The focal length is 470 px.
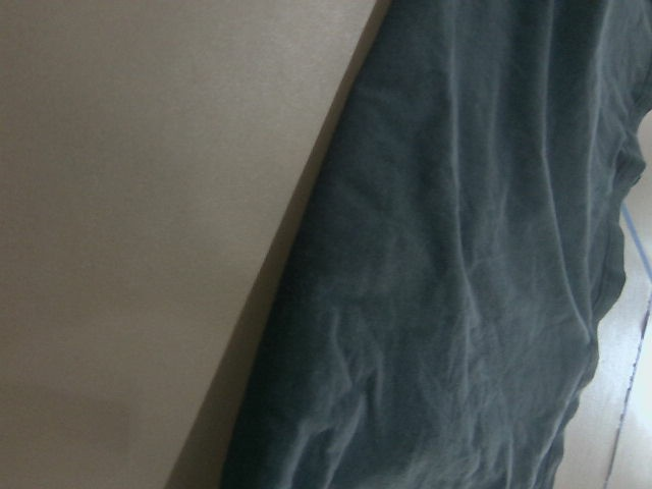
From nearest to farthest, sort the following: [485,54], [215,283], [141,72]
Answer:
[141,72]
[215,283]
[485,54]

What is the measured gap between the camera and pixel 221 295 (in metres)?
0.170

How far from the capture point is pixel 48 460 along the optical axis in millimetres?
137

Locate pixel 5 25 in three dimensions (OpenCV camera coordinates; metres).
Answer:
(-0.083, -0.057, 0.121)

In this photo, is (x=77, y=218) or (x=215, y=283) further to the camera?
(x=215, y=283)

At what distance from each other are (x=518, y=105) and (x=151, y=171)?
0.771 feet

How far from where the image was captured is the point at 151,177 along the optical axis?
15.0cm

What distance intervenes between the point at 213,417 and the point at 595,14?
1.150 ft

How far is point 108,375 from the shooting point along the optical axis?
0.480 feet

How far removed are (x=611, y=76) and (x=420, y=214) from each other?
0.296 metres

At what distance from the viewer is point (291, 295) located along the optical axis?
7.31 inches

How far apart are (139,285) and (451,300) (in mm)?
158

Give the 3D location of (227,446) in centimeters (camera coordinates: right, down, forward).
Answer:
(-3.7, 7.5, 17.8)

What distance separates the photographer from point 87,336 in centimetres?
14.1

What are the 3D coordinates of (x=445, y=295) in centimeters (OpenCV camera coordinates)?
(6.1, 2.5, 24.2)

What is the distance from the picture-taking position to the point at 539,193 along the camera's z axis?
1.041 ft

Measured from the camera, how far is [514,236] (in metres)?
0.308

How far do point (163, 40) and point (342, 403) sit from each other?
152 mm

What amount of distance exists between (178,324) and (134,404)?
0.028 m

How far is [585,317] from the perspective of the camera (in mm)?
402

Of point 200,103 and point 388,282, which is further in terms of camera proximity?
point 388,282

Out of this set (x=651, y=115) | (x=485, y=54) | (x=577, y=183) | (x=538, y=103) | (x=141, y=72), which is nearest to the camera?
(x=141, y=72)

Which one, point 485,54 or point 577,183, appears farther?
point 577,183
